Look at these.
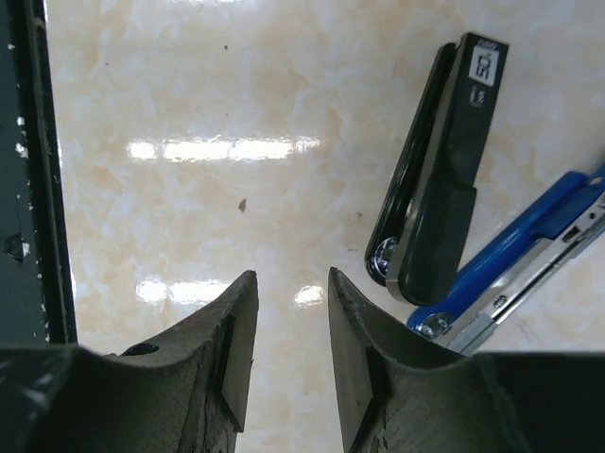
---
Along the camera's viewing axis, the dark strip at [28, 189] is 24 cm out.
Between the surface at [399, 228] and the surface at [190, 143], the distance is 14 cm.
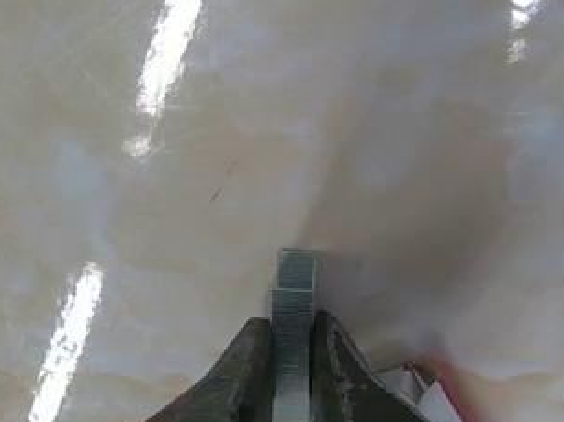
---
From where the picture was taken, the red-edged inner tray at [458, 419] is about 16 cm away.
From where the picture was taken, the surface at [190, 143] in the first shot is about 24 cm away.
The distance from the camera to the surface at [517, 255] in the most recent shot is 14 cm.
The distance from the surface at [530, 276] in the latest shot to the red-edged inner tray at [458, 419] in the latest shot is 4 cm.
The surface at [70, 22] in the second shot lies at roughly 13 cm from the camera.
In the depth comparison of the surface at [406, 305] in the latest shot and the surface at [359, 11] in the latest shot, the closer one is the surface at [359, 11] in the latest shot.
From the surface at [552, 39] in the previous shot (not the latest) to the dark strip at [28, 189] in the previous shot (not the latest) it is 34 cm.
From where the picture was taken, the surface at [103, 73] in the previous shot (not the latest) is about 23 cm away.
